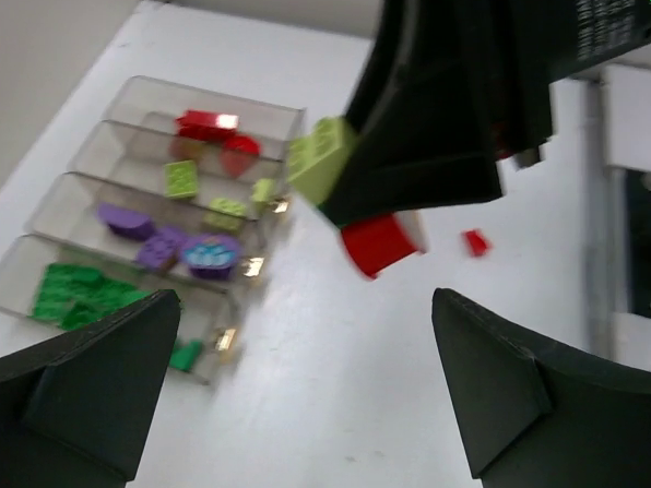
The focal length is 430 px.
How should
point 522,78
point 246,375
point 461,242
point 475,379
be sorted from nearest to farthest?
point 475,379, point 522,78, point 246,375, point 461,242

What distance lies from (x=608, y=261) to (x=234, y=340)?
0.428m

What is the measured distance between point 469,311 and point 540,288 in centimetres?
41.2

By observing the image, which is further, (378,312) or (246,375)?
(378,312)

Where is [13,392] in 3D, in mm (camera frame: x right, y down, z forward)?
(-53, 25, 70)

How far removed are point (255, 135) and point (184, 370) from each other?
0.311 meters

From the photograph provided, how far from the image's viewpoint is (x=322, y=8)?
0.683 metres

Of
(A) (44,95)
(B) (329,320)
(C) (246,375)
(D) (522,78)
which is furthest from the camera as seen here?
(A) (44,95)

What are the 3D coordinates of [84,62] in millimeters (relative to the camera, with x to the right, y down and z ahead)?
(-345, -260, 605)

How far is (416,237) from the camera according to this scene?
0.226 meters

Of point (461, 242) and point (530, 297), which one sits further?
point (461, 242)

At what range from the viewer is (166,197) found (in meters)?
0.474

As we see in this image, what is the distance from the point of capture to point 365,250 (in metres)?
0.224

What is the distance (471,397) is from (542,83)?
0.387 ft

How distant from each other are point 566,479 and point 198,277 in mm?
430

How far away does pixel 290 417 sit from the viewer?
0.405 metres

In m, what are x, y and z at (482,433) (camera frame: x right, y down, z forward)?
(0.039, 0.047, 0.105)

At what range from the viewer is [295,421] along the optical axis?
1.323 feet

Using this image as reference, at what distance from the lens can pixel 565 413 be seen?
0.070m

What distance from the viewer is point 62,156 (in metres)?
0.546

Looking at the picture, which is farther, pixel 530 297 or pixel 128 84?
pixel 128 84

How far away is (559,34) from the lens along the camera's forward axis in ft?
0.500

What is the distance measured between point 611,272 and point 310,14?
0.576 meters
